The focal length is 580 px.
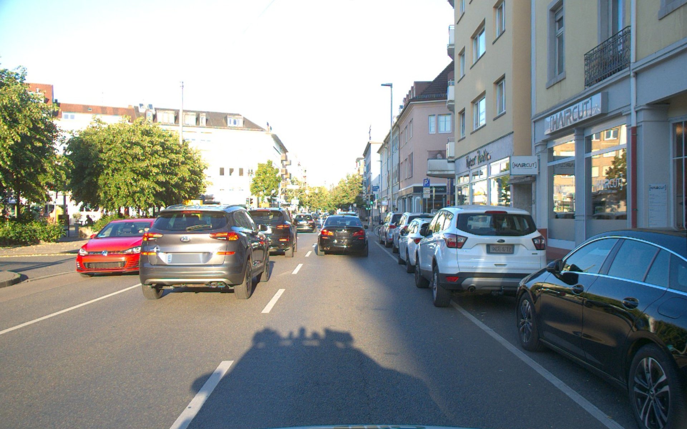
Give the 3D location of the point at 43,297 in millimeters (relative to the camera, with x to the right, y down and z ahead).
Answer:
(-5980, 1605, 11294)

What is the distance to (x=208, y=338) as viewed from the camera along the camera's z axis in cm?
710

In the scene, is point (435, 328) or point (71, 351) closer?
point (71, 351)

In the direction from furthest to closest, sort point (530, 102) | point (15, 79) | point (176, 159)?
point (176, 159) > point (15, 79) > point (530, 102)

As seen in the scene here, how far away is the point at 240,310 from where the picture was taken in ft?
30.4

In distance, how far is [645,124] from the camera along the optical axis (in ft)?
41.4

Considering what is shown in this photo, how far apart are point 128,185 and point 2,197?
8029 millimetres

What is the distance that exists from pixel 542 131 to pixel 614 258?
14946 mm

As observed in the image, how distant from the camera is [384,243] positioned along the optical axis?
3022 centimetres

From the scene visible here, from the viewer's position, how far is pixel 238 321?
832cm

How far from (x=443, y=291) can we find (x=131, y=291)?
627 cm

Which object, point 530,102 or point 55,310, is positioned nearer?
point 55,310

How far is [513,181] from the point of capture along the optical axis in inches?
845

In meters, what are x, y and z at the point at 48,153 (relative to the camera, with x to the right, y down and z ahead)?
(-14.13, -2.58, 27.11)

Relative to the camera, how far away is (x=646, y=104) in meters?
12.5

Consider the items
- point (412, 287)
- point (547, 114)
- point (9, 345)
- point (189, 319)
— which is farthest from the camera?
point (547, 114)

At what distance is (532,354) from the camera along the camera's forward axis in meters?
6.35

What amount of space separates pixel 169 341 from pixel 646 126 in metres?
10.8

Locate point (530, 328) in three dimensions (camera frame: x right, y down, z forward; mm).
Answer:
(2109, 1304, 6732)

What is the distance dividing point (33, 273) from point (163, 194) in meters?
23.3

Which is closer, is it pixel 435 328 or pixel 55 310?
pixel 435 328

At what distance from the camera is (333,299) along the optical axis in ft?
34.3

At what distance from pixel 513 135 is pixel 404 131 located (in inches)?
1502
